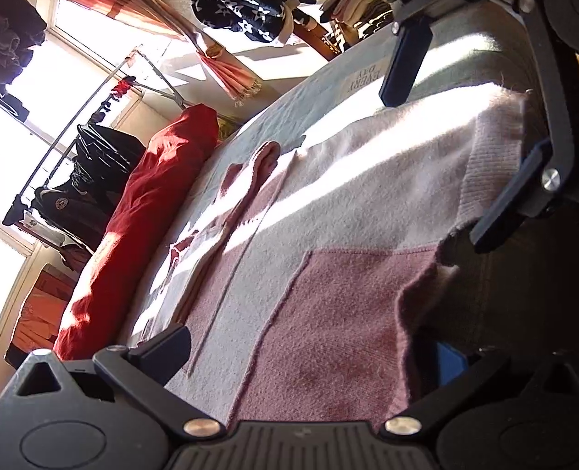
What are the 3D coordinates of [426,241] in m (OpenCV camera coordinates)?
(0.080, 0.003, 0.188)

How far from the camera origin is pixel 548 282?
134 millimetres

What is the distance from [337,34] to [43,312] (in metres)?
1.90

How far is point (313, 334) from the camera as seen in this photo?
0.21m

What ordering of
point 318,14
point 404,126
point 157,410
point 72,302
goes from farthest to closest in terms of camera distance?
point 318,14 → point 72,302 → point 404,126 → point 157,410

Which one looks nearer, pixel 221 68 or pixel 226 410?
pixel 226 410

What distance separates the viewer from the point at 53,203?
139.6cm

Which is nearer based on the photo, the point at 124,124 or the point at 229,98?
the point at 229,98

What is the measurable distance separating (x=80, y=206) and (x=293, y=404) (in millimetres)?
1632

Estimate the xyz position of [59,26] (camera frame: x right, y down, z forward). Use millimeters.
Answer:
(-2112, -1911, 2143)

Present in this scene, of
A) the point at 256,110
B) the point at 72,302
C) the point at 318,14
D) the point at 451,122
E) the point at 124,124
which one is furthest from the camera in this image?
the point at 124,124

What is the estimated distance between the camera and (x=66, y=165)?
2123 millimetres

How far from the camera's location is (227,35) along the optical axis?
1705mm

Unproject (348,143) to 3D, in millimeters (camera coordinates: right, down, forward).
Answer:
(57, -89, 321)

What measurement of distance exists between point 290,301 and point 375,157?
0.448ft

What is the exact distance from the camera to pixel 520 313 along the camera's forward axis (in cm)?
13.4

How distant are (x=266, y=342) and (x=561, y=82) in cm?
22.8

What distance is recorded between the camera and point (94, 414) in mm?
56

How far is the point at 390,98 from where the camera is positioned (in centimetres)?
18.5

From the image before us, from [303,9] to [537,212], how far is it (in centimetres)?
139.6

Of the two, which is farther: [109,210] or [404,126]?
[109,210]

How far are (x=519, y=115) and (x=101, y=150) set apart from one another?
2.09 meters

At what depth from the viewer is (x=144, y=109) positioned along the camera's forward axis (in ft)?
8.64
